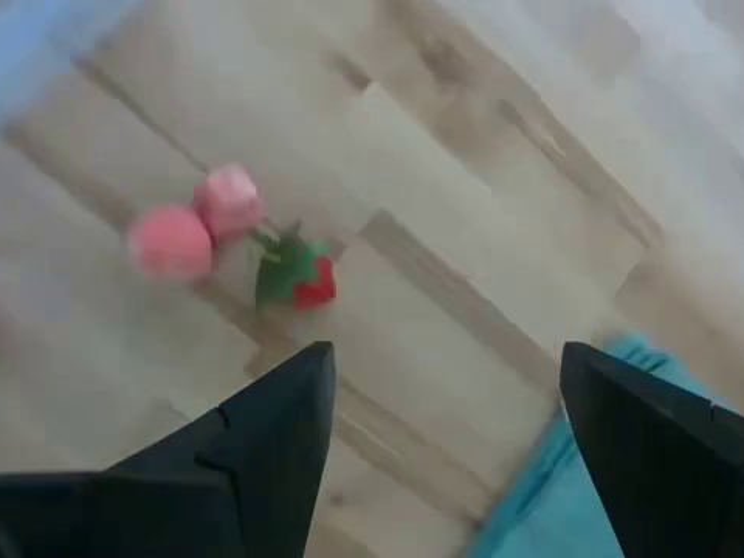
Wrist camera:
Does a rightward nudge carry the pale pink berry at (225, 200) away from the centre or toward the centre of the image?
Toward the centre
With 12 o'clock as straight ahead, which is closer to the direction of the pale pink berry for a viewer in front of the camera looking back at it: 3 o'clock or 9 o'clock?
3 o'clock
